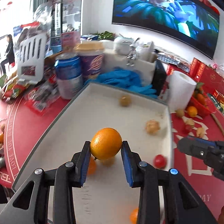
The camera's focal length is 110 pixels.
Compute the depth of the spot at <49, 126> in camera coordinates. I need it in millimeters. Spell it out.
one hundred fifty-five millimetres
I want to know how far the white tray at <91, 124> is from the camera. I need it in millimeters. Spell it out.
two hundred six millimetres
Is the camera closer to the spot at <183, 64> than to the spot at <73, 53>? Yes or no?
no
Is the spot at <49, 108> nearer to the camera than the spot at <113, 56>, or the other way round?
the spot at <49, 108>
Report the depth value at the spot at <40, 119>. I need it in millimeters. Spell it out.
two hundred five millimetres
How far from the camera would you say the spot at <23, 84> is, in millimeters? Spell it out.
two hundred fifty-four millimetres
